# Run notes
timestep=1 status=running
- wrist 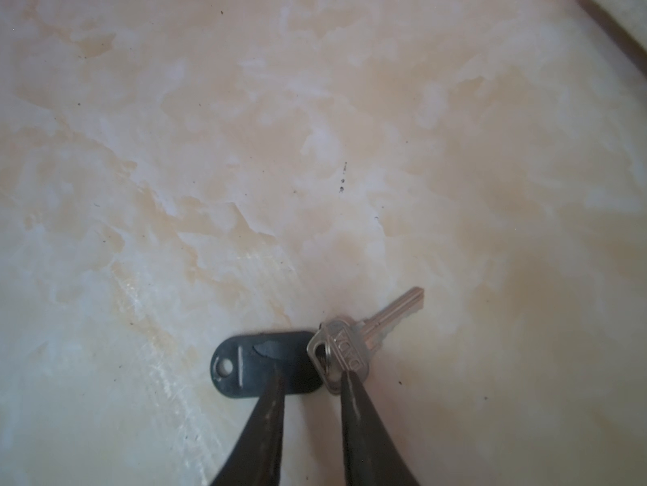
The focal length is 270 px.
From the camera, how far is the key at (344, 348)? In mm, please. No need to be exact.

112 mm

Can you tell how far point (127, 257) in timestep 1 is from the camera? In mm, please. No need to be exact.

122 mm

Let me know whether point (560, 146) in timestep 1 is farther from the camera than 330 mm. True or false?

false

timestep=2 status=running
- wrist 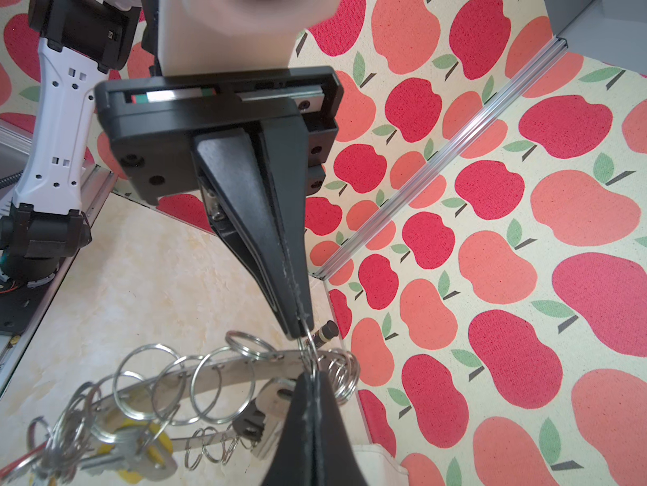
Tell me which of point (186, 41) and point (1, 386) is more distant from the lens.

point (1, 386)

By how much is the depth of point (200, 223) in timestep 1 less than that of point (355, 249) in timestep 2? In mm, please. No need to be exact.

896 mm

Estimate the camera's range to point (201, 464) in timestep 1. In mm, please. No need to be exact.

107 mm

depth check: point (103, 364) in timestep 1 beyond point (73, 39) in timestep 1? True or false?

false

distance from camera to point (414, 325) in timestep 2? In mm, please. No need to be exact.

774 mm

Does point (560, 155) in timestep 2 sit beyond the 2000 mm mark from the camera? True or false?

false

